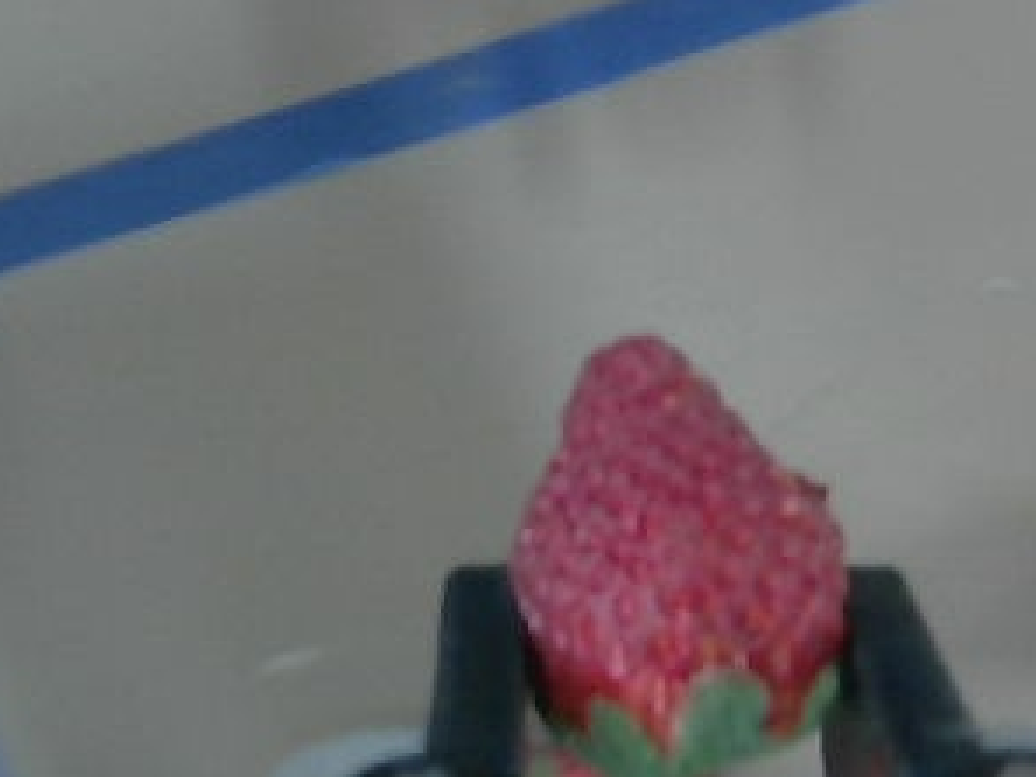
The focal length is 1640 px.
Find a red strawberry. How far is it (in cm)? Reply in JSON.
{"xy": [680, 565], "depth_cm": 13.0}
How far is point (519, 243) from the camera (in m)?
0.217
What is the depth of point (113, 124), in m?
0.203
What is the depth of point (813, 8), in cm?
21.1
